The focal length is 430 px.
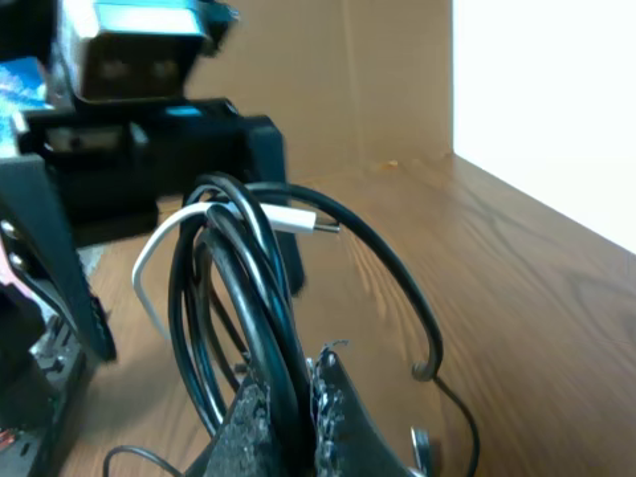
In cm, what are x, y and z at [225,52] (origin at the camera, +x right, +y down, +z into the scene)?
(-18.3, -36.9, 83.6)

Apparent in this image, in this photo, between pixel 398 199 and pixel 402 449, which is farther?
pixel 398 199

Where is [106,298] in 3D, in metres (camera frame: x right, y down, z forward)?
(-0.345, 0.098, 0.677)

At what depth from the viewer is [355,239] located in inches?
28.89

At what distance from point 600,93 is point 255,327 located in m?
0.674

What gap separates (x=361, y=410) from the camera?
70 millimetres

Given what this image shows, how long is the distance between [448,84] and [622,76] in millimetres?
428

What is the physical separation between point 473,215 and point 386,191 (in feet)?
0.634

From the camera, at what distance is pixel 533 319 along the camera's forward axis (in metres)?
0.512

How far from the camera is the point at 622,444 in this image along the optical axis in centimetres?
37.1

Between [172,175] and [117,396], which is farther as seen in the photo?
[117,396]

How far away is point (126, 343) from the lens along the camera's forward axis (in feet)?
1.864

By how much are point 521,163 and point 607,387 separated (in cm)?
47.4

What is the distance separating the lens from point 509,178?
836 mm

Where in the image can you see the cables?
[232,265]

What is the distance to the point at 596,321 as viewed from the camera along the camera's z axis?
0.495m

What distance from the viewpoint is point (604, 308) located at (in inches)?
20.16
